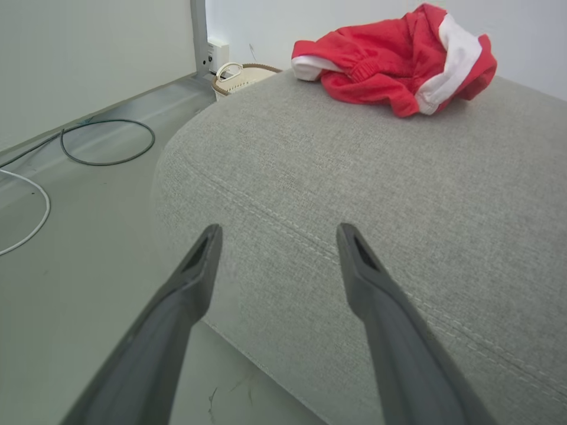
**Which of these two is further from the camera: pixel (251, 46), pixel (543, 251)?
A: pixel (251, 46)
B: pixel (543, 251)**
A

**Distance from pixel (296, 101) to pixel (266, 232)?
A: 15 cm
B: 21 cm
C: 10 cm
D: 7 cm**
A

**What's the camera depth reading for pixel (439, 96)?
A: 24 cm
B: 49 cm
C: 193 cm
D: 97 cm**
A

**Let me know the depth of pixel (296, 101).
A: 15 cm
B: 28 cm**
B

**Which is more close to camera, pixel (266, 232) or pixel (185, 147)?
A: pixel (266, 232)
B: pixel (185, 147)**
A

**What's the range from the camera to pixel (455, 81)?
A: 38 cm
B: 63 cm
C: 23 cm
D: 105 cm**
C

